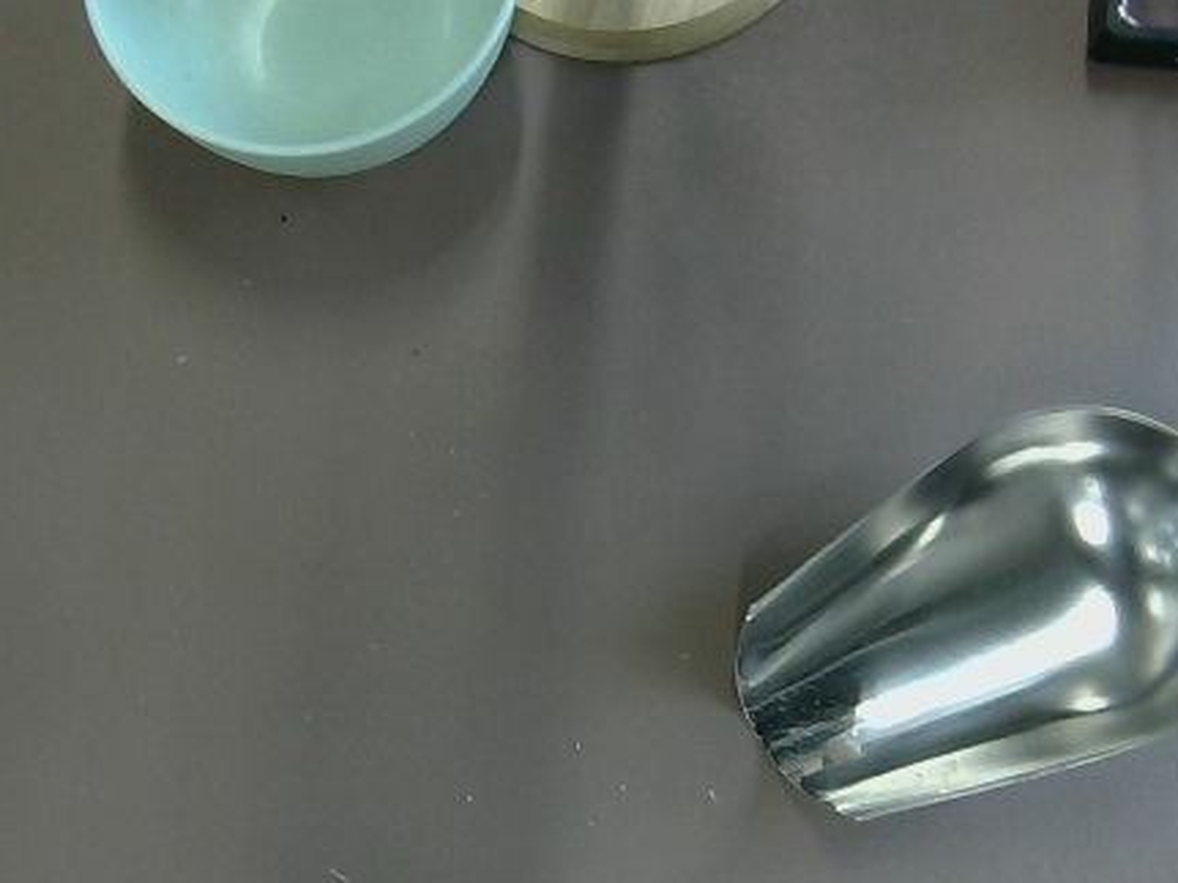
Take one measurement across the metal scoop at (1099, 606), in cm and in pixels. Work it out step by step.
Actual size ≈ 9.6 cm
Endpoints: (1036, 414), (1144, 741)
Apparent size = √((1144 − 1036)² + (741 − 414)²) = 344 px
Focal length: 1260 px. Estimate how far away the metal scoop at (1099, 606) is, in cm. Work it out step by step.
Distance from the camera = focal length × actual size / apparent size = 1260 × 9.6 / 344 = 35.2 cm
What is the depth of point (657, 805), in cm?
38.9
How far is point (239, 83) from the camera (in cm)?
42.0
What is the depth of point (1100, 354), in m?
0.40
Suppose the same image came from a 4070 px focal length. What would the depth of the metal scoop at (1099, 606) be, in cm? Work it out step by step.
Distance from the camera = focal length × actual size / apparent size = 4070 × 9.6 / 344 = 113.6 cm
